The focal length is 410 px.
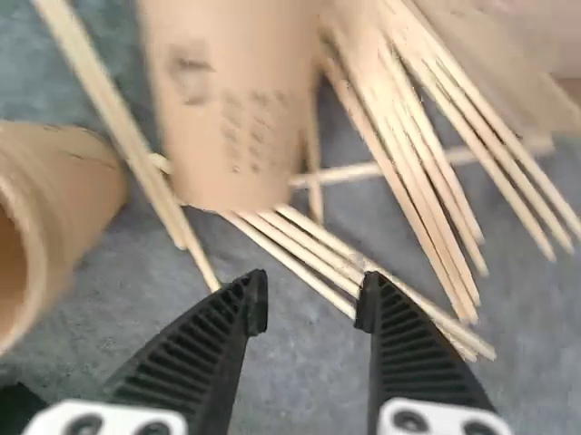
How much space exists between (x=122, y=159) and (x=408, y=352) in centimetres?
17.3

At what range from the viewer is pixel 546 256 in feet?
0.78

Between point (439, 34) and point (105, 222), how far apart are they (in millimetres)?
178

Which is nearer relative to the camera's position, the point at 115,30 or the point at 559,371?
the point at 115,30

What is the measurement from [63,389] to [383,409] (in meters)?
0.24

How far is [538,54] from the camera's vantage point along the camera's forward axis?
0.492 feet

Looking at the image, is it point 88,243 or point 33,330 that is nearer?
point 88,243

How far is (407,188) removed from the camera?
215 mm

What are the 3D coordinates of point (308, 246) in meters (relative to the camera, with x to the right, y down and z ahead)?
(0.005, 0.015, 0.224)

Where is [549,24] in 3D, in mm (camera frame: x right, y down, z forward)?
(80, -62, 131)

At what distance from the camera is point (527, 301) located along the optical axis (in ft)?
0.80

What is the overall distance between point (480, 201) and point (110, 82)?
0.657 feet

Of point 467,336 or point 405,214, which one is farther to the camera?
point 467,336

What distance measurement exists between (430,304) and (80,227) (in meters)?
0.19

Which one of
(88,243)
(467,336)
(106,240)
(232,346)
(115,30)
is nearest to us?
(232,346)

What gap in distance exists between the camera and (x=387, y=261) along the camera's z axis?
0.761 ft

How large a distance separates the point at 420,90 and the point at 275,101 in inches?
3.67

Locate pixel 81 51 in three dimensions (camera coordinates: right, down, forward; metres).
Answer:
(-0.102, -0.078, 0.191)

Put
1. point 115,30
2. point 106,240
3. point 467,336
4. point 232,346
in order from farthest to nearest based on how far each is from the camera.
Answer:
1. point 467,336
2. point 106,240
3. point 115,30
4. point 232,346

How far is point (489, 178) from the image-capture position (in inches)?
8.75

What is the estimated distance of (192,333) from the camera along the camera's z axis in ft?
0.33

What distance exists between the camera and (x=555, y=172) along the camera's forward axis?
0.737 feet

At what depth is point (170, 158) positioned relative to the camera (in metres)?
0.17
